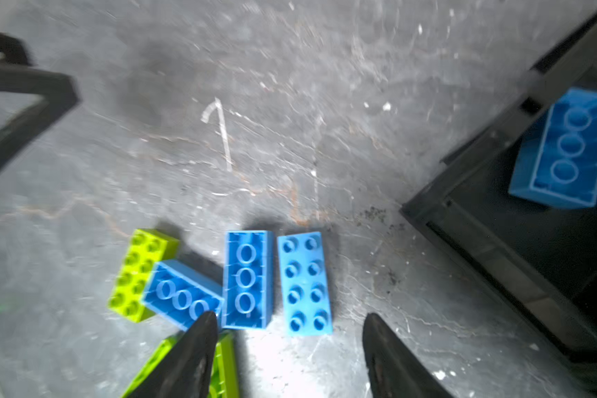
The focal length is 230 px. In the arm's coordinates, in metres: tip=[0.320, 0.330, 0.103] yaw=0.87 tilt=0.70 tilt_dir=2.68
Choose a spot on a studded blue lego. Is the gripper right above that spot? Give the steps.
Studded blue lego: at (305, 282)
Where the gripper would land: (308, 289)
Offset right in the image ≈ -0.002 m
Offset up in the image ≈ 0.004 m
Image right, in the arm's axes = (cos(yaw), sin(yaw)) = (cos(0.87), sin(0.87)) = (0.645, 0.764)
Image up, in the arm's axes = (-sin(yaw), cos(yaw)) = (-0.764, 0.645)
Move = offset right × image right + offset up × image up = -0.002 × (0.645, 0.764) + 0.004 × (-0.764, 0.645) = (-0.004, 0.001) m
Target = tip + move = (0.320, 0.330) + (-0.004, 0.001) = (0.316, 0.331) m
Distance to move = √((-0.004)² + 0.001²) = 0.004 m
Lined up (within 0.02 m)? 0.004 < 0.02, so yes
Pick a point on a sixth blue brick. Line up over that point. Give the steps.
Sixth blue brick: at (566, 147)
Where the gripper would land: (308, 289)
Offset right in the image ≈ 0.161 m
Offset up in the image ≈ 0.081 m
Image right, in the arm's axes = (cos(yaw), sin(yaw)) = (cos(0.87), sin(0.87)) = (0.645, 0.764)
Image up, in the arm's axes = (-sin(yaw), cos(yaw)) = (-0.764, 0.645)
Move = offset right × image right + offset up × image up = 0.161 × (0.645, 0.764) + 0.081 × (-0.764, 0.645) = (0.042, 0.175) m
Target = tip + move = (0.320, 0.330) + (0.042, 0.175) = (0.362, 0.505) m
Distance to move = √(0.042² + 0.175²) = 0.180 m
Already lined up (within 0.02 m)? 0.180 ≥ 0.02, so no
